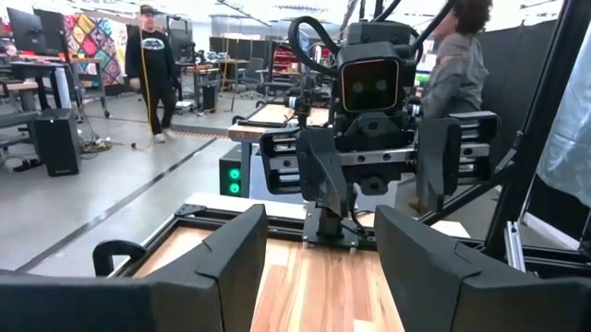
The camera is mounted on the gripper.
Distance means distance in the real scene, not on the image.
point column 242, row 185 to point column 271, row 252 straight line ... 139 centimetres
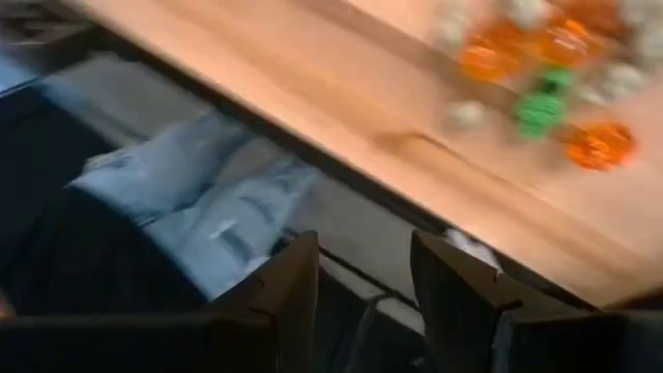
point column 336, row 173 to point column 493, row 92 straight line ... 12 centimetres
